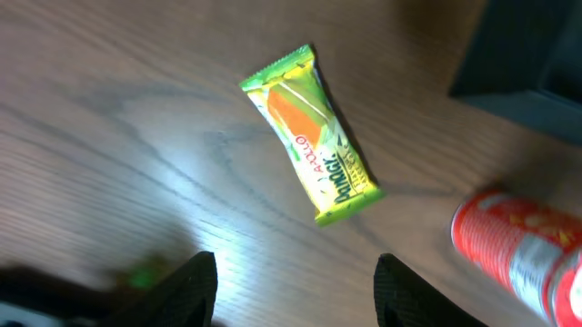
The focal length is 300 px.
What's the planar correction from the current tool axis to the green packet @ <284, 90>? You'd move 0.2 inches left and 1.0 inches up.
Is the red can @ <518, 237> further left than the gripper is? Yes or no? No
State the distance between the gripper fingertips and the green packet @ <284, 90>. 5.6 inches from the fingertips.
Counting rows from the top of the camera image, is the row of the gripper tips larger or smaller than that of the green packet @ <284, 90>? The row number is larger for the gripper tips.
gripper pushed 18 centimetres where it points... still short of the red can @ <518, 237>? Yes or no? No
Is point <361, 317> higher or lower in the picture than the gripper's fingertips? In the picture, point <361, 317> appears lower than the gripper's fingertips.
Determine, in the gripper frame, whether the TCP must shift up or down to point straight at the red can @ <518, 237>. It's down in the gripper's frame.
